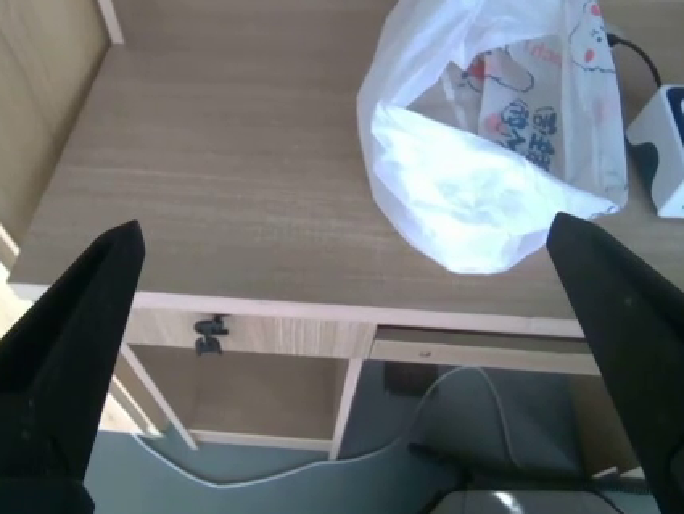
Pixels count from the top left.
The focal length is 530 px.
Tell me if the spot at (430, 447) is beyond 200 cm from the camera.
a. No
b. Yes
a.
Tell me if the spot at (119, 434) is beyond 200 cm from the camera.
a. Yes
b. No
b.
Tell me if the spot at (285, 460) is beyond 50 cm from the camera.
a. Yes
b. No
a.
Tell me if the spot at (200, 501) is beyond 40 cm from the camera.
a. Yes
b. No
a.
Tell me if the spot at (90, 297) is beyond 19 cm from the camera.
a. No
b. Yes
a.
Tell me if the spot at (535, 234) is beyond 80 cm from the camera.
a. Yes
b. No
b.
